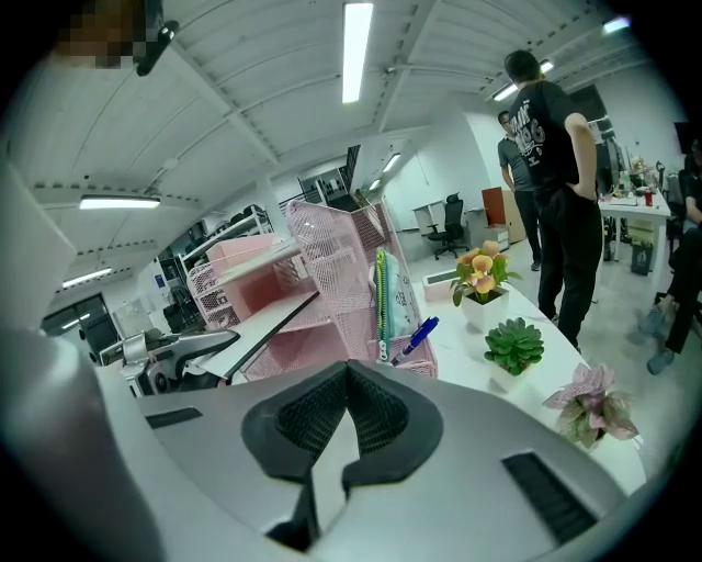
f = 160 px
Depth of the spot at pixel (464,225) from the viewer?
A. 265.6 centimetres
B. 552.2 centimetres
A. 265.6 centimetres
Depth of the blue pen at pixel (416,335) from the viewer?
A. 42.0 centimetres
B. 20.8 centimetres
B. 20.8 centimetres
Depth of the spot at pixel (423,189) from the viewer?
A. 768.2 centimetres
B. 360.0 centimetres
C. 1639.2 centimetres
B. 360.0 centimetres
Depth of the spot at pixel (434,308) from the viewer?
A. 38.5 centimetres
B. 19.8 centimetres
A. 38.5 centimetres
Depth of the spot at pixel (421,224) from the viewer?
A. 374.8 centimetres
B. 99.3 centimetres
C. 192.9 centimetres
A. 374.8 centimetres
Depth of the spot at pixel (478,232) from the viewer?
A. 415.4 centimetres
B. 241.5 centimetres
B. 241.5 centimetres
